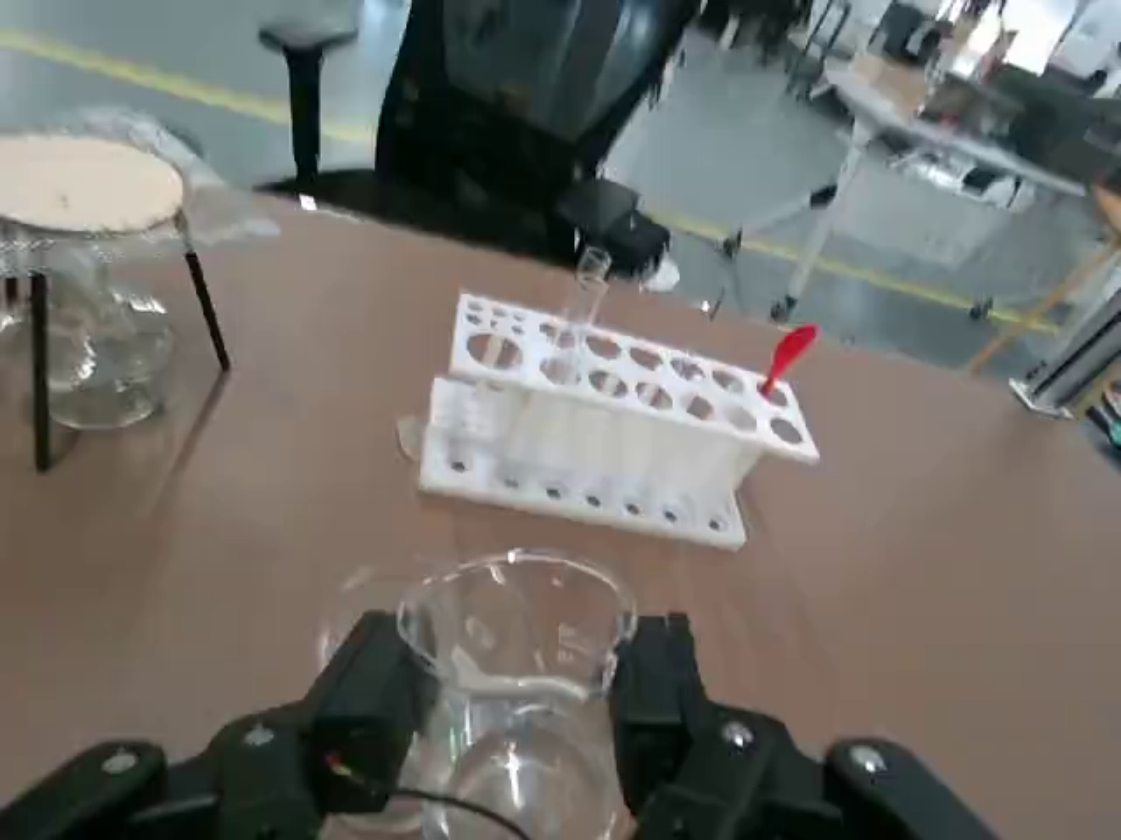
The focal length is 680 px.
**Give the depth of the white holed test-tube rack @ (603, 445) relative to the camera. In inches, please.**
16.8 in

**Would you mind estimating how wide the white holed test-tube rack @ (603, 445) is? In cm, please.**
11.9 cm

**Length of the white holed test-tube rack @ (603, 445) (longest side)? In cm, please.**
21.8 cm

